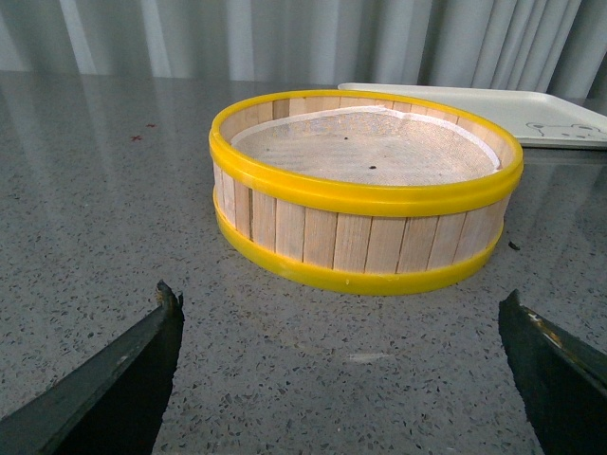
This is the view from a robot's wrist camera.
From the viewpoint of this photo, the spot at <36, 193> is 30.1 cm away.
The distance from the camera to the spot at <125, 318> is 19.3 cm.
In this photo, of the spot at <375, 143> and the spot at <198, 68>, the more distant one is the spot at <198, 68>.
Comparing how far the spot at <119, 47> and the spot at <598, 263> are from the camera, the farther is the spot at <119, 47>.
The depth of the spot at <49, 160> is 35.6 cm.
